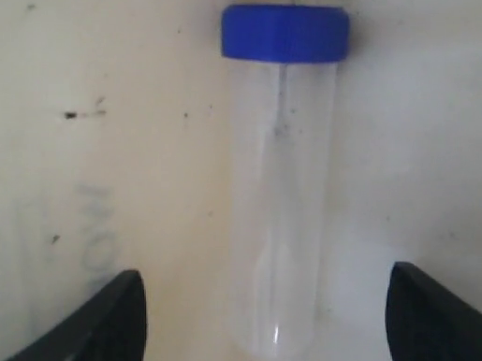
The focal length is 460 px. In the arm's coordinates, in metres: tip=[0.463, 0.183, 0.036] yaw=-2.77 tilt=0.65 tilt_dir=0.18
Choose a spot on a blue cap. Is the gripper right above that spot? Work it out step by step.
Blue cap: at (270, 33)
Where the gripper would land: (306, 270)
Error right in the image ~ 0.003 m
Error up in the image ~ 0.066 m
Image right, in the arm's axes = (cos(yaw), sin(yaw)) = (cos(-2.77), sin(-2.77)) = (-0.932, -0.363)
Image up, in the arm's axes = (-sin(yaw), cos(yaw)) = (0.363, -0.932)
Move = error right * image right + error up * image up = 0.003 * (-0.932, -0.363) + 0.066 * (0.363, -0.932) = (0.021, -0.063) m
New position = tip + move = (0.463, 0.183) + (0.021, -0.063) = (0.484, 0.120) m
Distance to move = sqrt(0.021**2 + (-0.063)**2) = 0.066 m
Lined up (within 0.02 m)? 0.066 >= 0.02, so no
